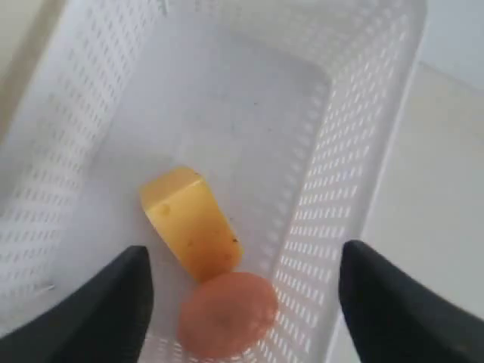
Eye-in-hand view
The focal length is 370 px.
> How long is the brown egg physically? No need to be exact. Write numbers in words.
Five centimetres
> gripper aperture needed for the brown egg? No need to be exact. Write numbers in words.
Four centimetres
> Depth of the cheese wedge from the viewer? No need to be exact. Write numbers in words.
Nineteen centimetres
